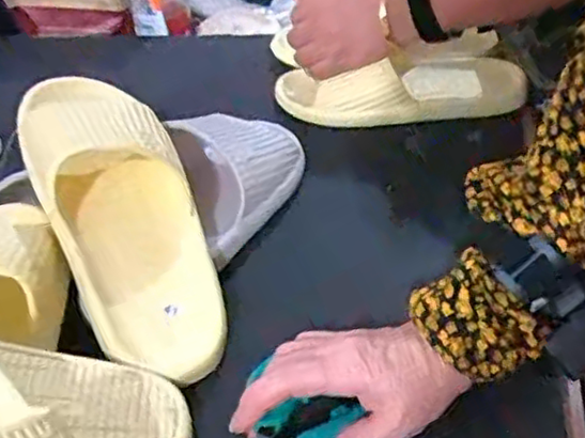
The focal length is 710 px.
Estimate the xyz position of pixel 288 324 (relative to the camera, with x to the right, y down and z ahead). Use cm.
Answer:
(-0.3, 8.4, 57.1)

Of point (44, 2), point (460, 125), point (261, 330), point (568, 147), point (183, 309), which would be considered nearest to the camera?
point (568, 147)

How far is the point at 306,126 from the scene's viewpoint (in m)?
0.699

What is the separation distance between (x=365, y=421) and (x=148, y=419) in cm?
12.7

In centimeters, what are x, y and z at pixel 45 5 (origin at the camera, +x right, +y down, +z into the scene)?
(-33.9, -29.4, 101.3)

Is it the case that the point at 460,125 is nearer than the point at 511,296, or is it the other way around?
the point at 511,296

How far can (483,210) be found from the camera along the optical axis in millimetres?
422

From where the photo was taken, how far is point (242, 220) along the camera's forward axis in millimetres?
577

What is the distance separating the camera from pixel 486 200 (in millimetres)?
424

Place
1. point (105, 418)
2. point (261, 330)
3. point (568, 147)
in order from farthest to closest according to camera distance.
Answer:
point (261, 330) > point (105, 418) > point (568, 147)

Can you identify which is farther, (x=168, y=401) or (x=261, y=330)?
(x=261, y=330)

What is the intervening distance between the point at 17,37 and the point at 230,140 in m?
0.510

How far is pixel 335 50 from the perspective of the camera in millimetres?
679

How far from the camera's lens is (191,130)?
23.52 inches

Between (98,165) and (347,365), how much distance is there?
0.263 metres

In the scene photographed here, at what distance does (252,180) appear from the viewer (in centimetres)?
59.5

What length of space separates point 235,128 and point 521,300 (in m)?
0.320

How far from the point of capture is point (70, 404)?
0.417 metres

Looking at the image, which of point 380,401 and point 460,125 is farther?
point 460,125

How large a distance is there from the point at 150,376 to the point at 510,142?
0.409 metres

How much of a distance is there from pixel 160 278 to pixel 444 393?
0.709 ft

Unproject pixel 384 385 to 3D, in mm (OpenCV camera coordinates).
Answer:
(53, 95, 406)

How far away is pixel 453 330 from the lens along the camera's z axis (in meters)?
0.406
